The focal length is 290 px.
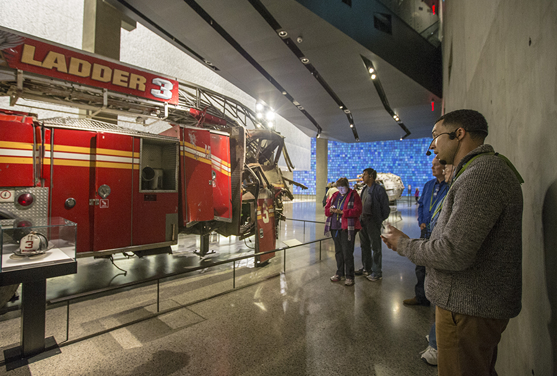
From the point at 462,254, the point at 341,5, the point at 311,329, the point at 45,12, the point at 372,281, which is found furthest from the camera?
the point at 45,12

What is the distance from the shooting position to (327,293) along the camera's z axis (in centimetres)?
444

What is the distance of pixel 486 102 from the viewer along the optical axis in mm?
2574

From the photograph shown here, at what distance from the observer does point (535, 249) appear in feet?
5.32

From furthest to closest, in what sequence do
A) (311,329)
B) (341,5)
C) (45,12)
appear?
1. (45,12)
2. (341,5)
3. (311,329)

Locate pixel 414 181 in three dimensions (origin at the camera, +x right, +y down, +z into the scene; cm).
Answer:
(1260, -63, 2645)

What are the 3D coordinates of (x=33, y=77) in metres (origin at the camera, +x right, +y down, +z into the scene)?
(-3.36, -1.51, 3.92)

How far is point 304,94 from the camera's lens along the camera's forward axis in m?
12.2

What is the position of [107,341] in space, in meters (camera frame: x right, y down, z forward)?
(-1.87, 1.68, 3.13)

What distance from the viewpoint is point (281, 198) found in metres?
7.55

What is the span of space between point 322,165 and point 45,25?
1833 cm

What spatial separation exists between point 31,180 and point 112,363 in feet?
7.81

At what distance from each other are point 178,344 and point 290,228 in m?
8.48

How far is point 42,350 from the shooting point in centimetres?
285

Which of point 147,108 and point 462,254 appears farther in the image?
point 147,108

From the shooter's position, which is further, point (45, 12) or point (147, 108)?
point (45, 12)

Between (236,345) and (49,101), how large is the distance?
475 centimetres

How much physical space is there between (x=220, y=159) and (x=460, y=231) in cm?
464

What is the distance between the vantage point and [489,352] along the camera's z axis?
139 centimetres

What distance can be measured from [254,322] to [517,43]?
357 cm

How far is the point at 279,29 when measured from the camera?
7512 mm

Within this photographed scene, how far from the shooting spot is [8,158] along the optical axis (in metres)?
3.29

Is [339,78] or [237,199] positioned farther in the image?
[339,78]
